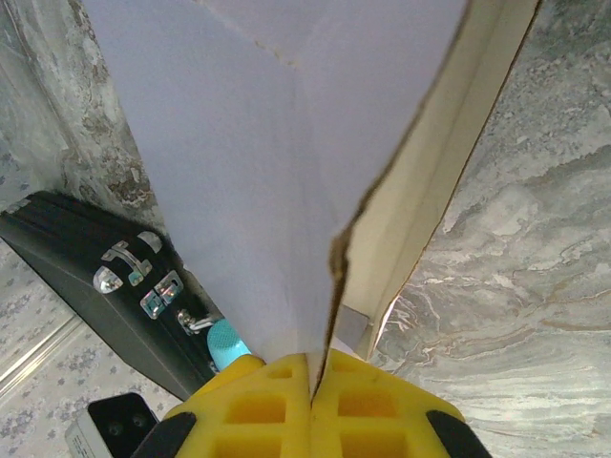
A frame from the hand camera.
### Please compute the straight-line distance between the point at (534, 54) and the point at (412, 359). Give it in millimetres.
Looks like 195mm.

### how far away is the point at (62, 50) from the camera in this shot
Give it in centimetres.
It's 22.0cm away.

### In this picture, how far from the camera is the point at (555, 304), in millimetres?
That's 154mm.

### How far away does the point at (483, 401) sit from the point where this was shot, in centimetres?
Maybe 23.2cm.

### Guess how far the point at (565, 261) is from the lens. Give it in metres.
That's 0.138m.

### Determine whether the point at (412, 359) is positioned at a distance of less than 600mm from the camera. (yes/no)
yes

